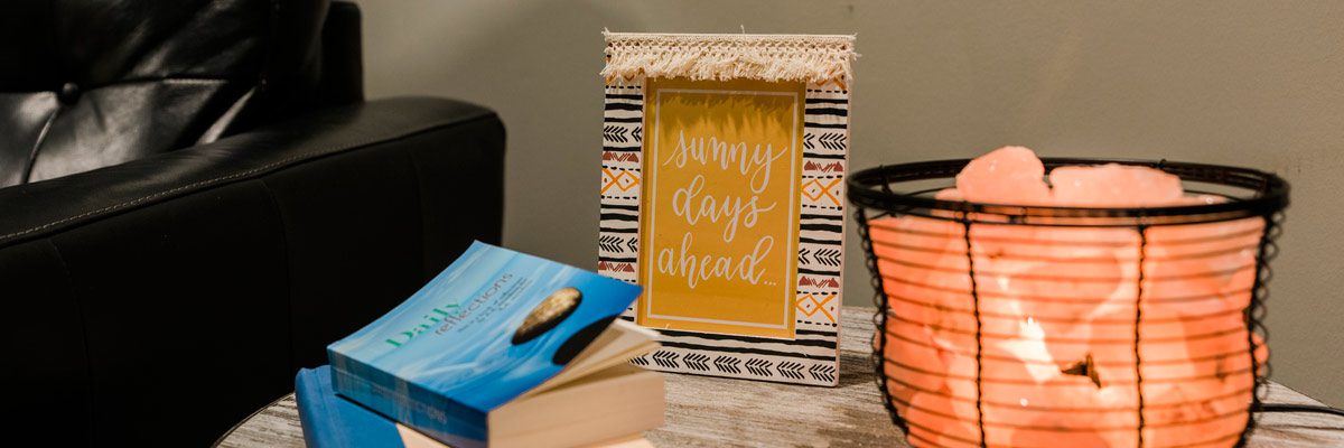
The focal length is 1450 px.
### I'm curious how wide the decorative photo frame at (671, 202) is. Use inches. Use a full sentence.
The width across the decorative photo frame at (671, 202) works out to 5.7 inches.

### What does the yellow print in frame at (719, 206) measure across? Use inches. Use a full sentence.
Side to side, the width of the yellow print in frame at (719, 206) is about 3.6 inches.

### Which object is bigger overall: the decorative photo frame at (671, 202) or the yellow print in frame at (719, 206)? Use a full sentence.
Comparing the decorative photo frame at (671, 202) with the yellow print in frame at (719, 206) by longest dimension, the larger is the decorative photo frame.

### Which sits closer to the camera, the yellow print in frame at (719, 206) or the pink himalayan salt chunk at (1114, 186), in this frame? Use a full sentence.
From the camera's viewpoint, the closer of the yellow print in frame at (719, 206) and the pink himalayan salt chunk at (1114, 186) is the pink himalayan salt chunk.

### The decorative photo frame at (671, 202) is how far from the camera? Use inches. Use a full sentence.
The decorative photo frame at (671, 202) appears at a camera distance of 34.1 inches.

